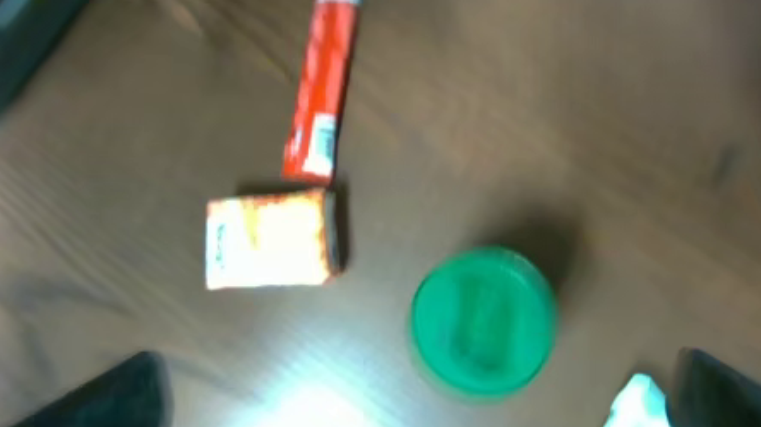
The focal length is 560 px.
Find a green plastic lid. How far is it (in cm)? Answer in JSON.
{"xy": [484, 299], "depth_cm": 25.0}
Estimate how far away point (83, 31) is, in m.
0.401
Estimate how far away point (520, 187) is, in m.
0.339
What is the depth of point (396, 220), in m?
0.346
